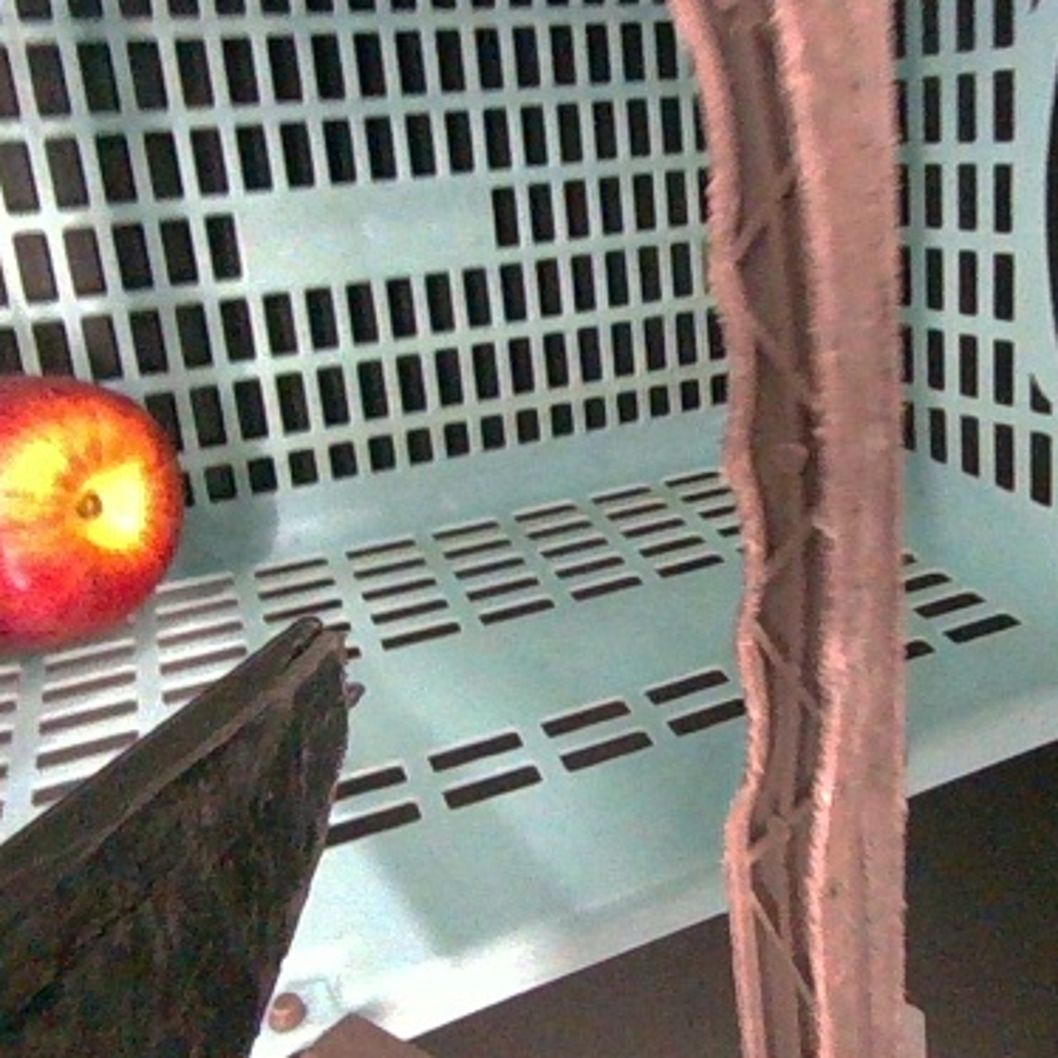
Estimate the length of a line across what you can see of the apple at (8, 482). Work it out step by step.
Actual size ≈ 7.1 cm
Edges: (8, 377), (8, 652)
Size in pixels = 652 - 377 = 275 px
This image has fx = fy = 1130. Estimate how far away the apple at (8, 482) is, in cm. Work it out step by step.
Distance = focal length · actual size / size in pixels = 1130 · 7.1 / 275 = 29.2 cm
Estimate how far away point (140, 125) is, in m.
0.329
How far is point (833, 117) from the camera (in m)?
0.103
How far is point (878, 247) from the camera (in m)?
0.108
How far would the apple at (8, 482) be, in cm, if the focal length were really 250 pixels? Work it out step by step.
Distance = focal length · actual size / size in pixels = 250 · 7.1 / 275 = 6.5 cm
